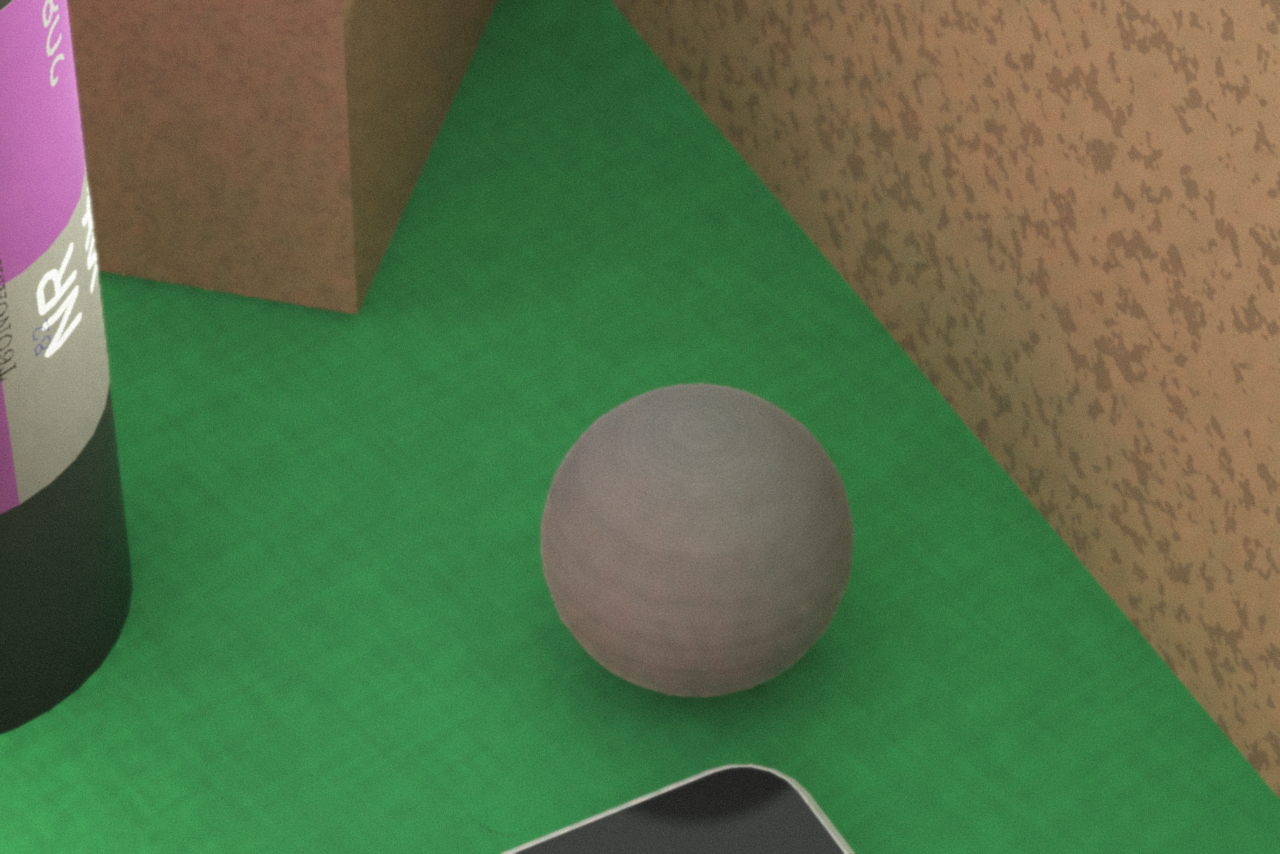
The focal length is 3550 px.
(1) How much distance separates the camera from the ball at 697,540? Answer in a sentence.
Solution: I'd say 47 cm.
(2) what is distance of point 853,461 to the camera
Tell me briefly.
Solution: Roughly 53 cm.
(3) Which is the far one, point 93,525 or point 655,10? Answer in a sentence.
Solution: I think point 655,10.
(4) Give me the depth of point 643,425. Tell me briefly.
Solution: Somewhere near 47 cm.
(5) the depth at point 845,80? Tell me briefly.
Solution: Roughly 54 cm.
(6) Report the depth value at point 69,120. Tell me briefly.
Solution: 44 cm or so.
(7) Please report the distance between the lens and point 596,370. Tell me briefly.
Solution: About 54 cm from the camera.
